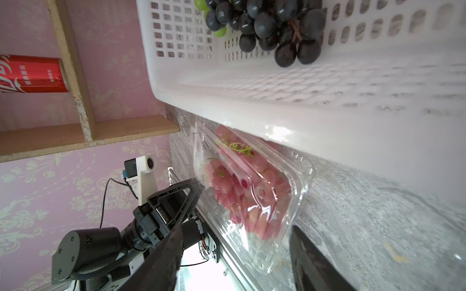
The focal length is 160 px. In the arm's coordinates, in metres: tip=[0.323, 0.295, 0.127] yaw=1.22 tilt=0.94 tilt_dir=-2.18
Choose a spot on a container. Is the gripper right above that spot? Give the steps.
Container: at (254, 184)
Where the gripper would land: (327, 178)
Error right in the image ≈ -0.066 m
Error up in the image ≈ -0.024 m
Image right, in the arm's axes = (cos(yaw), sin(yaw)) = (cos(1.22), sin(1.22)) = (0.344, 0.939)
Image up, in the arm's axes = (-sin(yaw), cos(yaw)) = (-0.939, 0.344)
Move = error right × image right + error up × image up = -0.066 × (0.344, 0.939) + (-0.024) × (-0.939, 0.344) = (0.000, -0.070) m
Goal = tip + move = (0.323, 0.295) + (0.000, -0.070) = (0.323, 0.225) m
Distance to move = √(0.000² + (-0.070)²) = 0.070 m
Lined up (within 0.02 m)? 0.070 ≥ 0.02, so no
